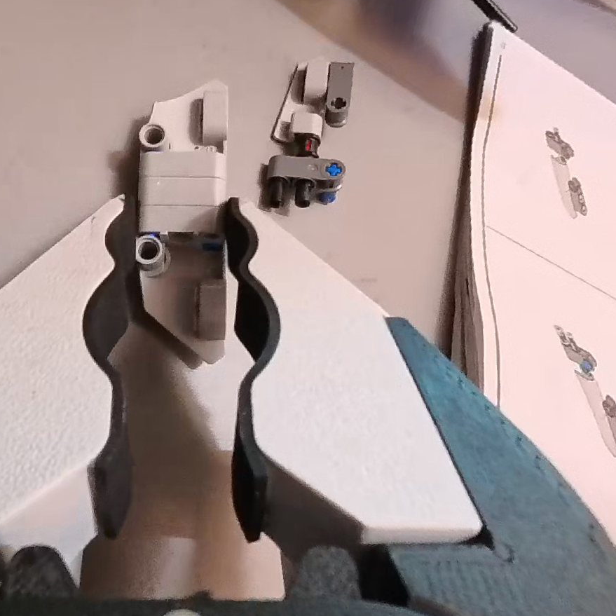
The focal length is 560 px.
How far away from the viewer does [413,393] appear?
86mm

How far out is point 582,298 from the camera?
0.24 metres

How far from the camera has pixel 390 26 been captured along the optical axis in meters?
0.23

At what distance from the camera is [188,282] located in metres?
0.14

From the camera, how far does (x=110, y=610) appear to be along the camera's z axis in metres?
0.05

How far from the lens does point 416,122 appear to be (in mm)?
222

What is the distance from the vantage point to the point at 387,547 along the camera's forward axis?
6.8cm

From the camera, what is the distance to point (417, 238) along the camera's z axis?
20.8 cm
